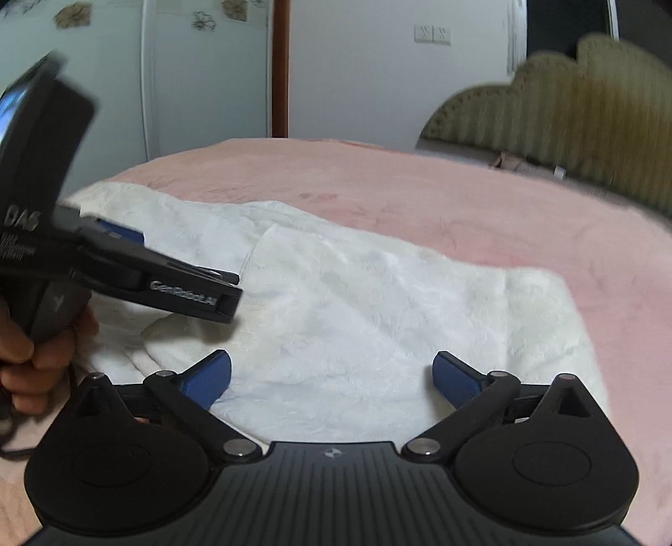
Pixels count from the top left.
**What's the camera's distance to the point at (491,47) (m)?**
1.024 metres.

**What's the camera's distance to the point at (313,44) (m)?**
1.353 metres.

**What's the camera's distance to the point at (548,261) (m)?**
0.294 metres.

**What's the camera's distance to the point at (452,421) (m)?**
0.065 metres.

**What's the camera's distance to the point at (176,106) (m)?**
0.999 metres.

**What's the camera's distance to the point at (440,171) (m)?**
0.581 metres.

